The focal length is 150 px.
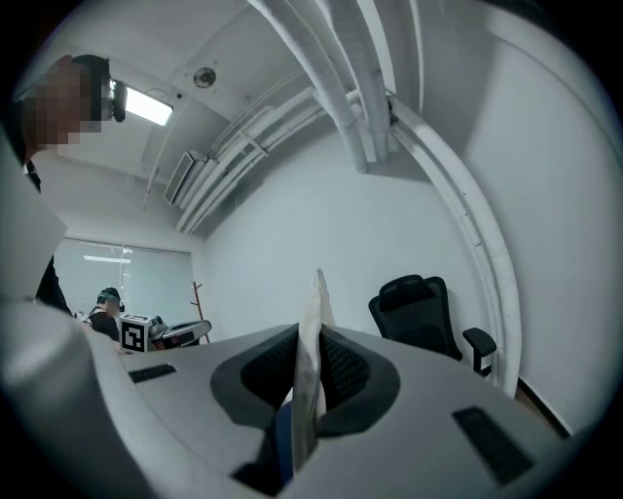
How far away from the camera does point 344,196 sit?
1191 millimetres

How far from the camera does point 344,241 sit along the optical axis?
1.153 m

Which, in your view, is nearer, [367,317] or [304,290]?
[367,317]

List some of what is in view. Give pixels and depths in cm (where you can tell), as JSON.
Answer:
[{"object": "chair", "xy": [420, 313], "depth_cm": 73.6}, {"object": "cushion", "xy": [309, 390]}]

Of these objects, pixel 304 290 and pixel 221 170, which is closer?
pixel 304 290

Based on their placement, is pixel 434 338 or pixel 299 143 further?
pixel 299 143

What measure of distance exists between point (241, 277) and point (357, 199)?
5.030 ft

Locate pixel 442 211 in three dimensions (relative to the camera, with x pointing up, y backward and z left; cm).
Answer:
(28.1, -81.9, -93.6)

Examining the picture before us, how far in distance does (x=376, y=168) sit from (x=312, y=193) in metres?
0.606

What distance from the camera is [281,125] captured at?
1.184 meters

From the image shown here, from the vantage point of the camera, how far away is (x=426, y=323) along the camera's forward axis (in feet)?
2.273

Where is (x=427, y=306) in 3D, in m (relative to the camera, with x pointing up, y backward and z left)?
(-0.330, -0.717, -0.706)

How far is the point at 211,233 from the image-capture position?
7.283 ft

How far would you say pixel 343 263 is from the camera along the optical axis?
44.70 inches

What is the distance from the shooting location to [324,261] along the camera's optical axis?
3.975 ft

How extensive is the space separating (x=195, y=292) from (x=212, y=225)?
1207 mm

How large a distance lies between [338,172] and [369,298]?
3.611ft

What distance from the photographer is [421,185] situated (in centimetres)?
90.1
